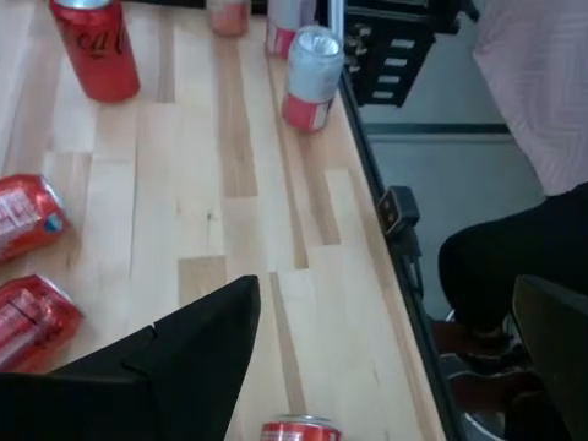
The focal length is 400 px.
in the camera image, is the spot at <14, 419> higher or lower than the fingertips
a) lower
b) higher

a

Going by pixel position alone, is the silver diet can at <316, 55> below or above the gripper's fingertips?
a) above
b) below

a

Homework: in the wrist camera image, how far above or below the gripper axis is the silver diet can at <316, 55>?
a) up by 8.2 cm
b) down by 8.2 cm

a

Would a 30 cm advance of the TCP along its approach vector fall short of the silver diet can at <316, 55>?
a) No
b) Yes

b

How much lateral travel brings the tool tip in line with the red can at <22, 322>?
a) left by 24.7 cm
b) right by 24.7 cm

a

